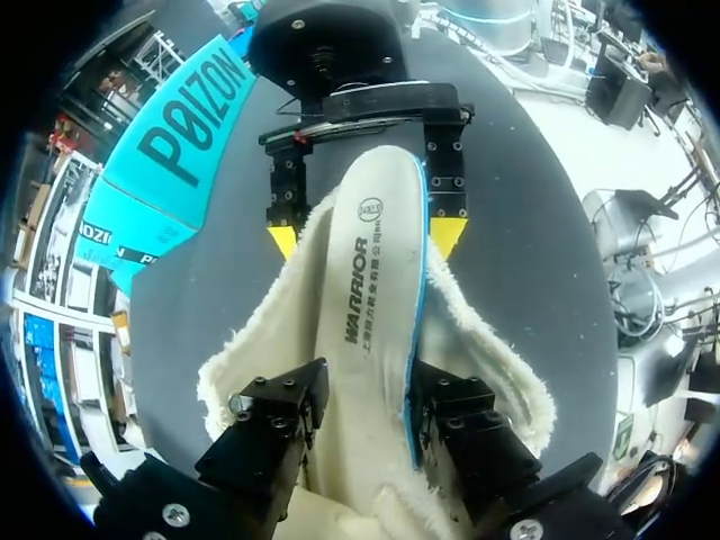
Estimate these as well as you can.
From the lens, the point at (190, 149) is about 8.2 inches away.
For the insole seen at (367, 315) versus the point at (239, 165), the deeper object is the point at (239, 165).
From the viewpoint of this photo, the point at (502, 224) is 5.7 inches away.
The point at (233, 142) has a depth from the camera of 10.3 inches.
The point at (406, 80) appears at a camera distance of 4.0 inches.
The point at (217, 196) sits 9.3 inches from the camera.
